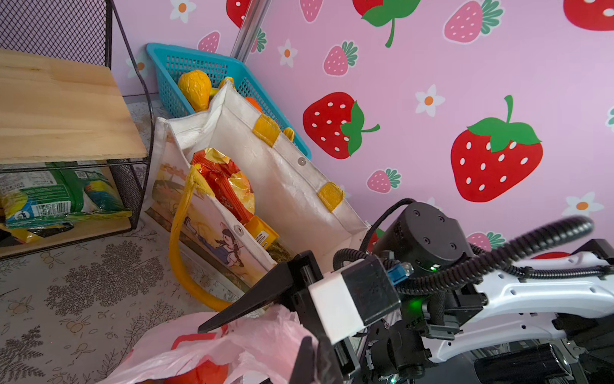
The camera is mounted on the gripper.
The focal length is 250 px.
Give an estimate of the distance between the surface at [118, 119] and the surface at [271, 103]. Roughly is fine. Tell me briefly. approx 42 cm
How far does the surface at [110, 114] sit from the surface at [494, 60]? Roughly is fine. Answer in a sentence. It's about 67 cm.
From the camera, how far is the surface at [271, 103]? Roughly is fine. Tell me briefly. Around 71 cm.
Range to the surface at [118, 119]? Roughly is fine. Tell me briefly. 33 cm from the camera.
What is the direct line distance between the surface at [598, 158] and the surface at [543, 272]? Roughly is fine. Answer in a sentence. They're about 38 cm apart.
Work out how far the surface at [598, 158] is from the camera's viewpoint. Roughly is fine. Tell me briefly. Depth: 48 cm.
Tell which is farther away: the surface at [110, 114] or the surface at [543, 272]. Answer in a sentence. The surface at [110, 114] is further away.
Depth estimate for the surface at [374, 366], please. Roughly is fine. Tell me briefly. Maybe 51 cm.
